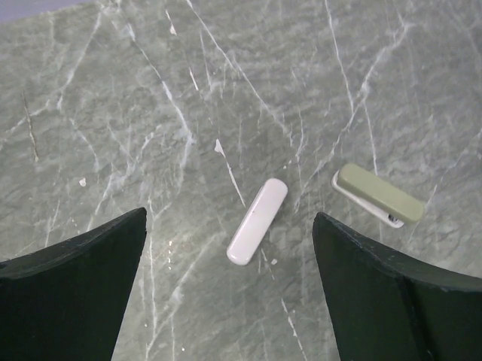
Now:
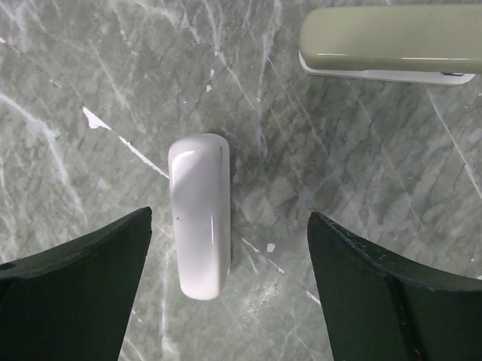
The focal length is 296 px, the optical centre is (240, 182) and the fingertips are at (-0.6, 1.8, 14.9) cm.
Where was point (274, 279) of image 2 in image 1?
[266, 281]
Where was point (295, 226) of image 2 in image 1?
[293, 256]
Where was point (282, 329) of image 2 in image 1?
[256, 315]
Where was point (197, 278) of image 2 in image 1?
[243, 247]
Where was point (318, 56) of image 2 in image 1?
[344, 180]
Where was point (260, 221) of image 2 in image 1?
[276, 244]
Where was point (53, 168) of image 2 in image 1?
[180, 156]
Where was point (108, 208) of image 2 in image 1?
[196, 193]
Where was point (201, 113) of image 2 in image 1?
[275, 176]
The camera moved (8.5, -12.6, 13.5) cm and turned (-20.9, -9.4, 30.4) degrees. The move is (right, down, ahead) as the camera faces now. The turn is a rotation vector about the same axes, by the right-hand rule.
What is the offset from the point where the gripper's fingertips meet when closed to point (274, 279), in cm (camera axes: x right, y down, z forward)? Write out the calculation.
In image 1: (266, 281)
Lens distortion: small
Without the rotation = (266, 281) rotated by (20.9, 9.4, -30.4) degrees = (331, 137)
Shift in y = 137 - 279 = -142 px
Pixels from centre = 137 - 182 = -45 px
Depth = (focal length * move down - pixels from centre * move ahead) / shift = (296 * (-12.6) - (-45) * 13.5) / (-142) = (-3729.6 - (-607.5)) / (-142) = -3122.1 / (-142) = 22.0 cm
Right of the camera = (x - centre x) * depth / focal length = (274 - 240) * 22.0 / 296 = 2.5 cm
Down from the camera = (y - centre y) * depth / focal length = (279 - 182) * 22.0 / 296 = 7.2 cm
From the fingertips = (right, down, depth) - fingertips = (2.5, 7.2, 22.0) - (-0.6, 1.8, 14.9) = (3.1, 5.4, 7.1) cm
Would closing now pinch that exact spot? no
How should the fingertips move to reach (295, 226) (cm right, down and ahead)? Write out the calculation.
In image 1: (293, 256)
Lens distortion: small
Without the rotation = (293, 256) rotated by (20.9, 9.4, -30.4) degrees = (346, 100)
Shift in y = 100 - 226 = -126 px
Pixels from centre = 100 - 182 = -82 px
Depth = (focal length * move down - pixels from centre * move ahead) / shift = (296 * (-12.6) - (-82) * 13.5) / (-126) = (-3729.6 - (-1107)) / (-126) = -2622.6 / (-126) = 20.8 cm
Right of the camera = (x - centre x) * depth / focal length = (295 - 240) * 20.8 / 296 = 3.9 cm
Down from the camera = (y - centre y) * depth / focal length = (226 - 182) * 20.8 / 296 = 3.1 cm
From the fingertips = (right, down, depth) - fingertips = (3.9, 3.1, 20.8) - (-0.6, 1.8, 14.9) = (4.5, 1.3, 5.9) cm
Would closing now pinch that exact spot? no
